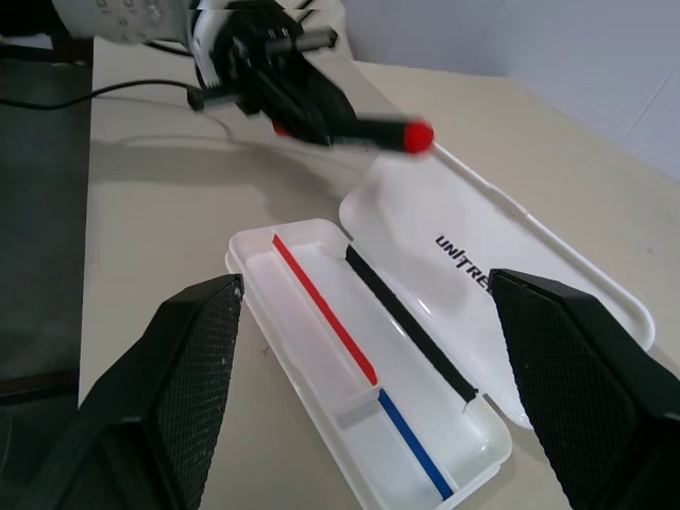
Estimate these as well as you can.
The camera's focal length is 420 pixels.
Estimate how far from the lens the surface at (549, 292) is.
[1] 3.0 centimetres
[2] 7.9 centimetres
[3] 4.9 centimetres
[2] 7.9 centimetres
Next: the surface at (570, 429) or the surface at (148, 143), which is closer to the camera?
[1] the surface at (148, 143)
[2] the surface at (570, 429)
[2] the surface at (570, 429)
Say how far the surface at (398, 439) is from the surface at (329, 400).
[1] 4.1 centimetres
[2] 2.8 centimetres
[1] 4.1 centimetres
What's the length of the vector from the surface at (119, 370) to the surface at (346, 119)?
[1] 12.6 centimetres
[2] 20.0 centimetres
[2] 20.0 centimetres
